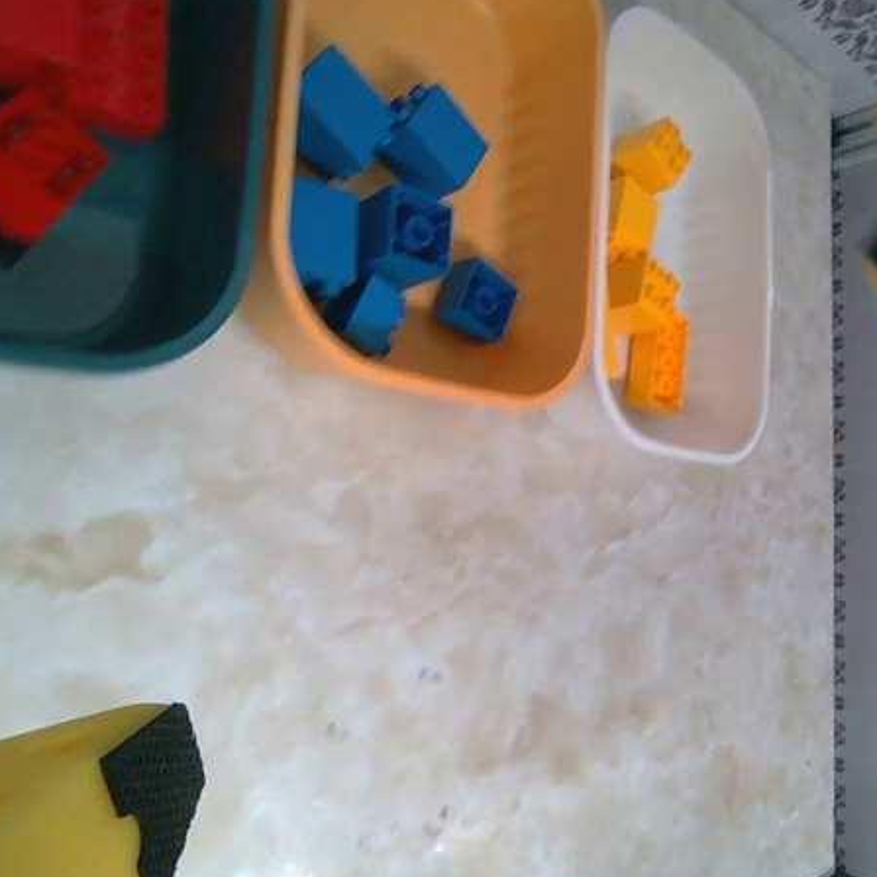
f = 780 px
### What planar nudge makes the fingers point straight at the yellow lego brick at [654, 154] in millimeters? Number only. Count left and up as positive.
-67, +38

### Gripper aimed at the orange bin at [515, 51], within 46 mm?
Nope

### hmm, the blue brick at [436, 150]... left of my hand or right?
left

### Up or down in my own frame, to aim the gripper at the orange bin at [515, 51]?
up

